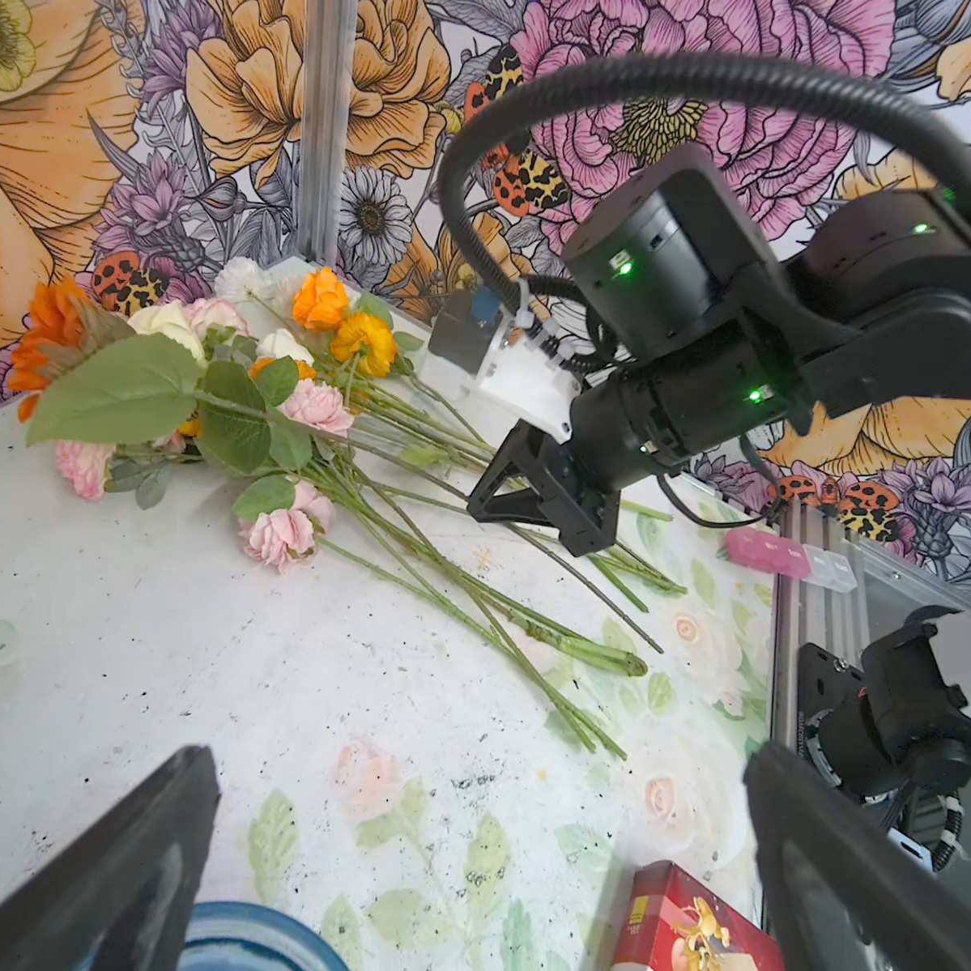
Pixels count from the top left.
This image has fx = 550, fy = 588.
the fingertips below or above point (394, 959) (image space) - Above.
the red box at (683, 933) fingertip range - 33.6 centimetres.
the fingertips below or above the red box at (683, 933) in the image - Above.
